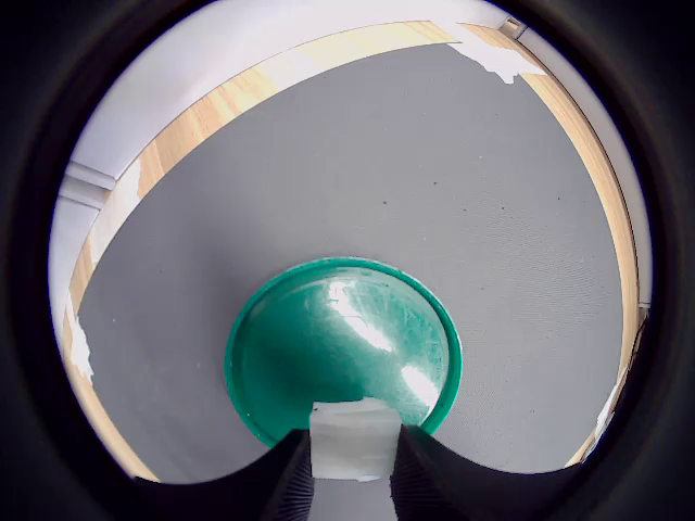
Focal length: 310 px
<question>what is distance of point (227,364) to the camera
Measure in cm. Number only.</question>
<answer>9.8</answer>
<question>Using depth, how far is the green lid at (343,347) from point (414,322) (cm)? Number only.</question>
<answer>2.6</answer>
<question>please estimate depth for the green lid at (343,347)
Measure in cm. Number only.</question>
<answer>10.3</answer>
